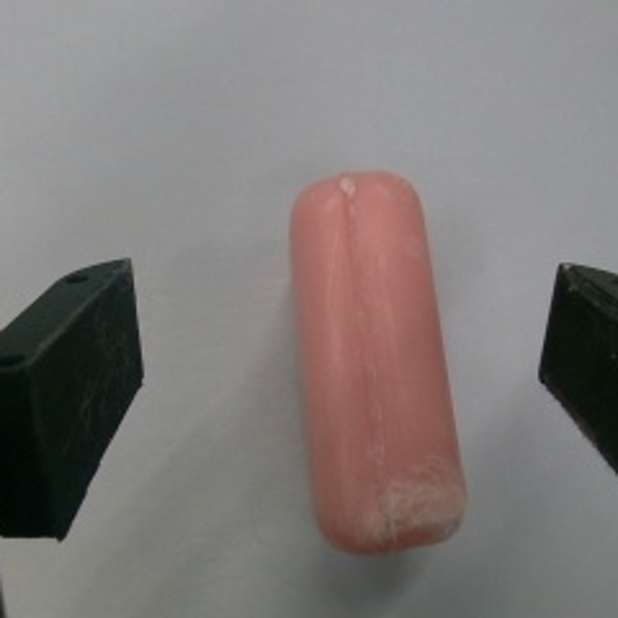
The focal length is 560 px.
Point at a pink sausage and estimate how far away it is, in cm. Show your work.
Location: (374, 369)
Opposite edges: (341, 177), (397, 548)
Span in the image = sqrt((397 - 341)**2 + (548 - 177)**2) = 375 px
Physical span ~ 7.5 cm
Distance = focal length * physical span / span in the image = 560 * 7.5 / 375 = 11.2 cm
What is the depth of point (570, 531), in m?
0.151
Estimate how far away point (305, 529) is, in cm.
15.1
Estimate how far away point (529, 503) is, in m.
0.153
